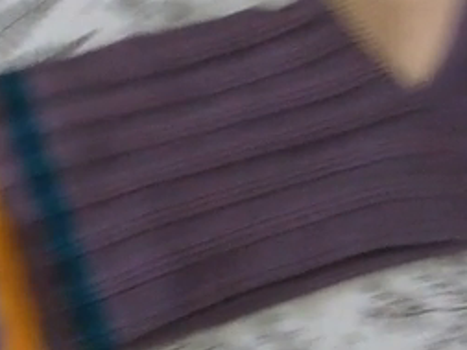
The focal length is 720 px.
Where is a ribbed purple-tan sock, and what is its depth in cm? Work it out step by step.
Location: (56, 218)
Edge pixels: (233, 16), (295, 295)
Size in the image = √((295 − 233)² + (295 − 16)²) = 286 px
True size ≈ 8.4 cm
Distance from the camera = focal length × true size ÷ size in the image = 720 × 8.4 ÷ 286 = 21.1 cm
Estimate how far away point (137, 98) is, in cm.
21.0
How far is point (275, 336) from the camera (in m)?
0.196
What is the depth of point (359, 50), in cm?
21.4
